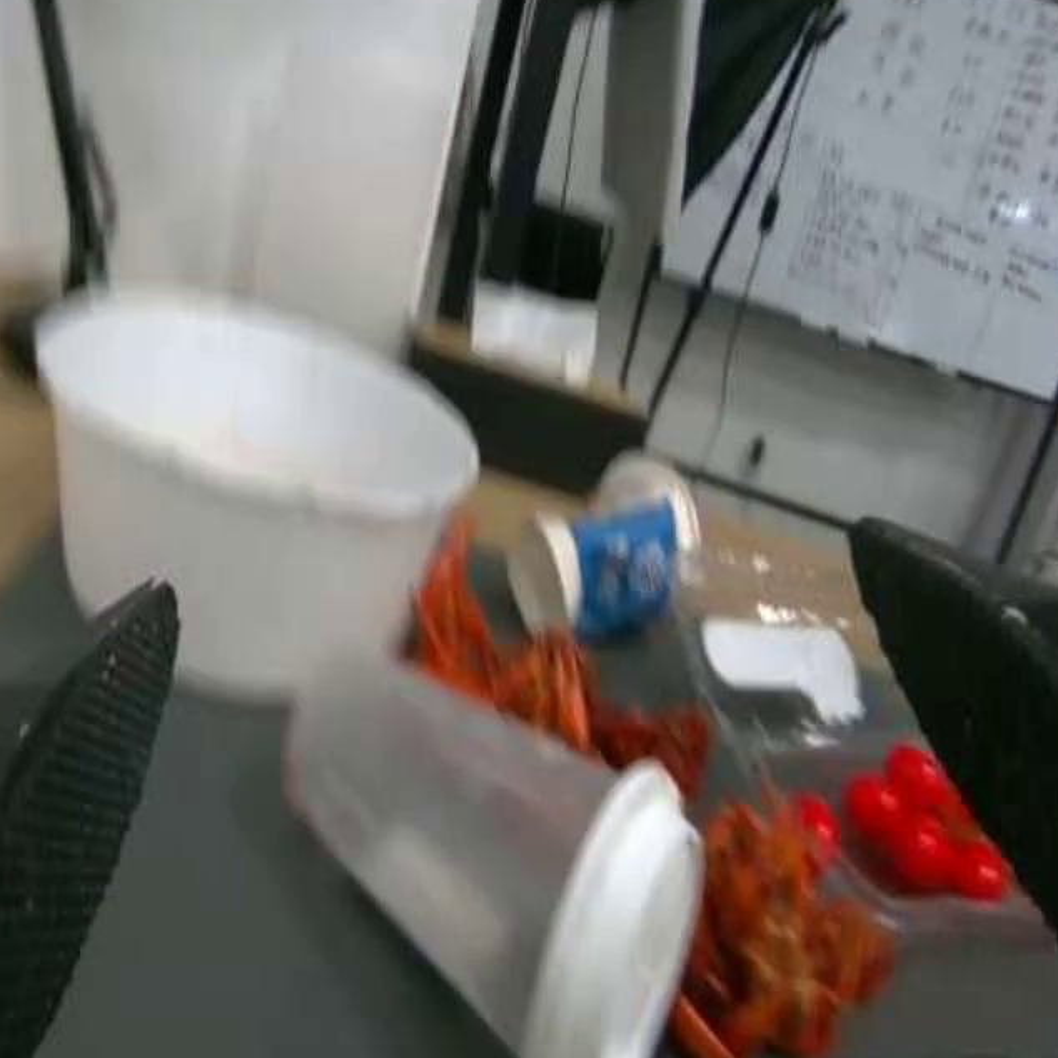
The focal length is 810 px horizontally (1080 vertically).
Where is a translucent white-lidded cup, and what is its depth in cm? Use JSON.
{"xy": [538, 870], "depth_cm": 24.6}
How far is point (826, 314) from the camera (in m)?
2.65
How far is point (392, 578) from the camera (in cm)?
38.1
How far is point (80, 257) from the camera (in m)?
0.67
